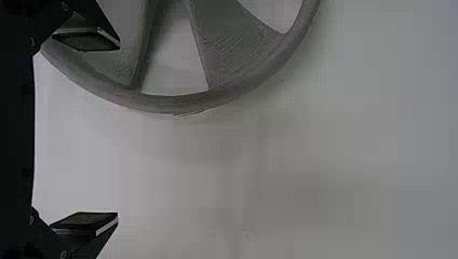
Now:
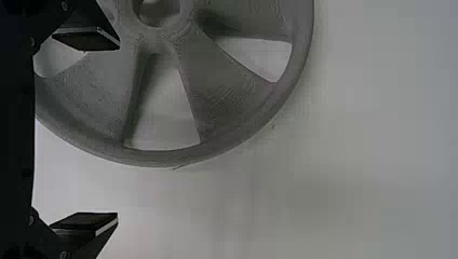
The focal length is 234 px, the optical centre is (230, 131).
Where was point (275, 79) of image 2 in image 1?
[285, 30]
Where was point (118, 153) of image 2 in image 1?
[127, 95]
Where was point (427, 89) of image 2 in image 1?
[443, 46]
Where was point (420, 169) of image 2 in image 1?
[430, 129]
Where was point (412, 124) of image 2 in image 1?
[424, 83]
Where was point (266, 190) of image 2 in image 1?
[273, 144]
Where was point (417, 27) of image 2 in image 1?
out of view
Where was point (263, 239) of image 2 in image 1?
[268, 192]
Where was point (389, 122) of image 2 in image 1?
[401, 80]
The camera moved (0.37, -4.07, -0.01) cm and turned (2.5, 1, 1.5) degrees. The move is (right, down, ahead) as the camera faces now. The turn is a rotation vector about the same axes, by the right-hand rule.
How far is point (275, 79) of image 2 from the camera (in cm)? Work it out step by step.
Same point in image 1: (285, 30)
Lens distortion: small
With the camera's turn undone = (285, 30) rotated by (-2.5, -1, -1.5) degrees = (277, 41)
Disparity in y = 41 − 79 = -38 px
Pixels from centre = 41 − 131 = -90 px
Depth = (focal length × move down − pixels from centre × move ahead) / disparity = (234 × (-4.07) − (-90) × (-0.01)) / (-38) = (-952.38 − 0.9) / (-38) = -953.28 / (-38) = 25.1 cm
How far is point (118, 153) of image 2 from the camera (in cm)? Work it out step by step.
Same point in image 1: (127, 95)
Lens distortion: small
With the camera's turn undone = (127, 95) rotated by (-2.5, -1, -1.5) degrees = (122, 108)
Disparity in y = 108 − 153 = -45 px
Pixels from centre = 108 − 131 = -23 px
Depth = (focal length × move down − pixels from centre × move ahead) / disparity = (234 × (-4.07) − (-23) × (-0.01)) / (-45) = (-952.38 − 0.23) / (-45) = -952.61 / (-45) = 21.2 cm
